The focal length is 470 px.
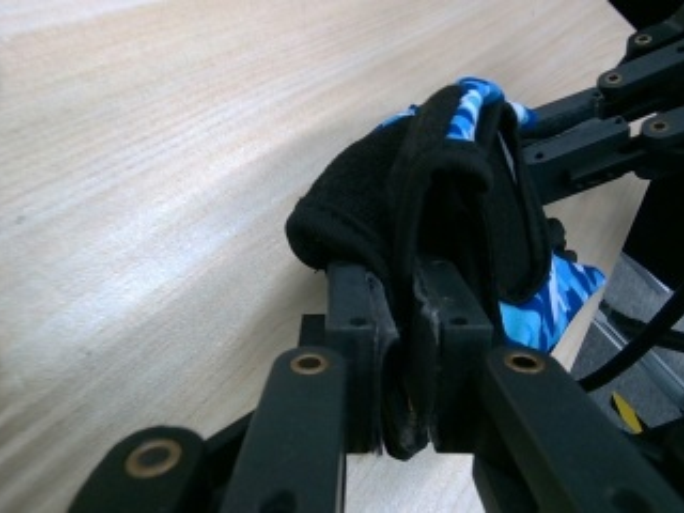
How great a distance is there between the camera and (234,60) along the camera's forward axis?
6.26 inches

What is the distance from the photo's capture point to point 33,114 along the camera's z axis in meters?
0.119

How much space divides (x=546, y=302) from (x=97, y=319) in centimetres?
10.8

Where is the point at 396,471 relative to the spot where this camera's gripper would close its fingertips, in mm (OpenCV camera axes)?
(2, 48, 7)

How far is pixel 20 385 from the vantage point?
0.093m

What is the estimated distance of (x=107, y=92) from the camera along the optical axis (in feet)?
0.431

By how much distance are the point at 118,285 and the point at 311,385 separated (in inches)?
2.69

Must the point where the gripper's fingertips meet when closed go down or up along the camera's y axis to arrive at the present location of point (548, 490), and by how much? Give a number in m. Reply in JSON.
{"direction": "down", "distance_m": 0.017}

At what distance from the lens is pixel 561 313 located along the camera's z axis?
0.121 m

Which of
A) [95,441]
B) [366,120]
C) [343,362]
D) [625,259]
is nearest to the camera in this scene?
[343,362]

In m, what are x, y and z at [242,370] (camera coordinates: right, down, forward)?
(-0.024, 0.028, 0.114)

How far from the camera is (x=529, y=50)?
0.864 ft

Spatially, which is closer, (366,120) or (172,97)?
(172,97)

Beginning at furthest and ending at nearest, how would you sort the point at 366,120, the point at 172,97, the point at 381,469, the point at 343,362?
the point at 366,120
the point at 172,97
the point at 381,469
the point at 343,362

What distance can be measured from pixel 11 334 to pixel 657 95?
8.07 inches

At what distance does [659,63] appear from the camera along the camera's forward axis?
0.157 m

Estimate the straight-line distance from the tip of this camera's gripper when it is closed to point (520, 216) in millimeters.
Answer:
37

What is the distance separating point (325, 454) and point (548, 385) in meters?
0.032

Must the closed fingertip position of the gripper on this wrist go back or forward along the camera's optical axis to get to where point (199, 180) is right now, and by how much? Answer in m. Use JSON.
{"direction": "forward", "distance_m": 0.019}

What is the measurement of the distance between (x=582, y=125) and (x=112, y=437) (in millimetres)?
162

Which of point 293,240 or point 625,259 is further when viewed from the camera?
point 625,259

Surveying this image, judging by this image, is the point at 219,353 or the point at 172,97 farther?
the point at 172,97

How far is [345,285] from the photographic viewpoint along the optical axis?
0.089m

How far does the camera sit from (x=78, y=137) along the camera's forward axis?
122mm

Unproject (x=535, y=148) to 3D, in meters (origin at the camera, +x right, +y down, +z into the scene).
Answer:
(0.064, -0.036, 0.152)

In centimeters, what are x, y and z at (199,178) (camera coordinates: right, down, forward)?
(-4.0, -2.2, 13.3)

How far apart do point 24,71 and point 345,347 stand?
0.116m
